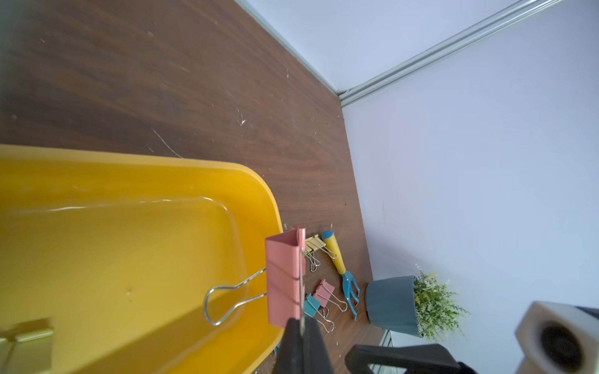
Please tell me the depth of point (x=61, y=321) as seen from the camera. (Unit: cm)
Approximately 13.4 cm.
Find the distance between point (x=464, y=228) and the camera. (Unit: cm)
Approximately 54.9 cm.
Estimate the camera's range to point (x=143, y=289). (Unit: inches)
Approximately 6.8 in.
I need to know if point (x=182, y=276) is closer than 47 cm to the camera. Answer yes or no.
Yes.
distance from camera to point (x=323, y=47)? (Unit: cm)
Approximately 48.4 cm.
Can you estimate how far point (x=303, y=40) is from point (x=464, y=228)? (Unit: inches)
Approximately 23.1 in.
